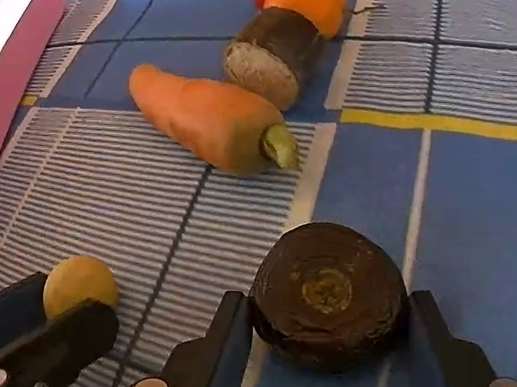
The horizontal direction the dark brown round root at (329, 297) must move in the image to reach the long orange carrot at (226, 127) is left.
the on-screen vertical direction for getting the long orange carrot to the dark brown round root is down
